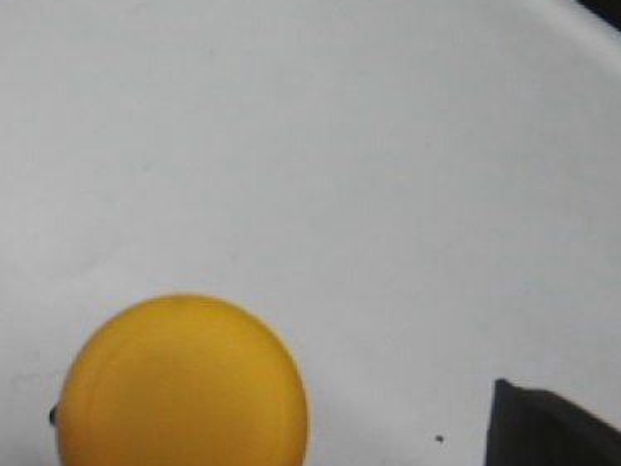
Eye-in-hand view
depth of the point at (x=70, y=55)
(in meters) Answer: 0.221 meters
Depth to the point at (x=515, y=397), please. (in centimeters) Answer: 11.2 centimeters
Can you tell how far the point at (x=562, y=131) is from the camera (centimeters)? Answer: 24.8 centimeters
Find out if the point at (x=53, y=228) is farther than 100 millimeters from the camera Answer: yes
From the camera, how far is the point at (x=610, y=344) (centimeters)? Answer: 22.8 centimeters
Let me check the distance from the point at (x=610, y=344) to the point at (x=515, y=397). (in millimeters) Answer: 127 millimeters
